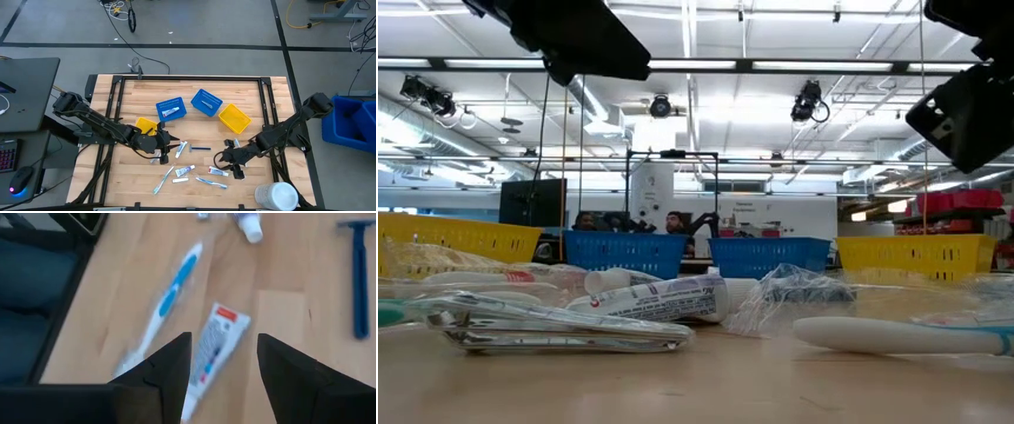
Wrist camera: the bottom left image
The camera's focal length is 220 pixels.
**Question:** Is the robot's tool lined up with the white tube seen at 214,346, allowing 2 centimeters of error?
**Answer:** no

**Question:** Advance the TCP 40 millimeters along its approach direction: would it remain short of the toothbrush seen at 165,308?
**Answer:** yes

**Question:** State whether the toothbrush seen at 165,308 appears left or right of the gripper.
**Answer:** left

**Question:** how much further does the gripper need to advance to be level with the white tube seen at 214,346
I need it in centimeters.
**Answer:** 6.6 centimeters

